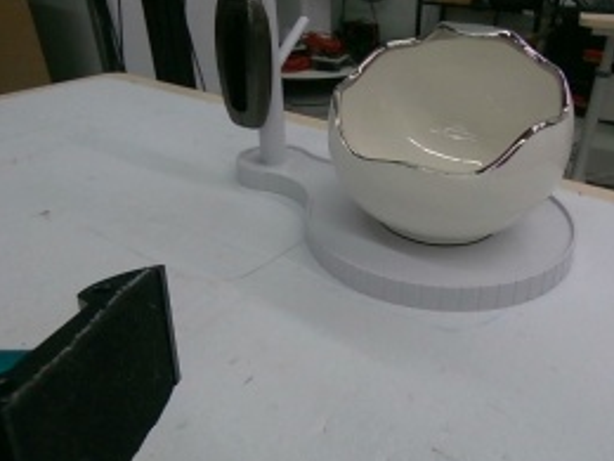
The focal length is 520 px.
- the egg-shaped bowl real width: 124 mm.
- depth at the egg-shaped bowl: 328 mm.
